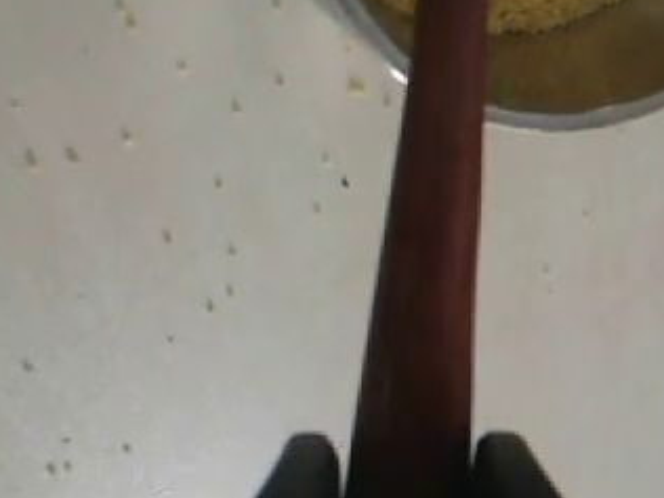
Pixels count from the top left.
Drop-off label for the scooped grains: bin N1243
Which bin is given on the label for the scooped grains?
Bin N1243

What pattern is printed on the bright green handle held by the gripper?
The handle is not bright green; it is a plain dark reddish-brown.

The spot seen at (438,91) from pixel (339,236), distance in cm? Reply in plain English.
roughly 13.3 cm

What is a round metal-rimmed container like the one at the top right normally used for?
It is normally used for holding loose contents such as food or ingredients.

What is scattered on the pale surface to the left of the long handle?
Small crumbs or grains are scattered on the pale surface there.

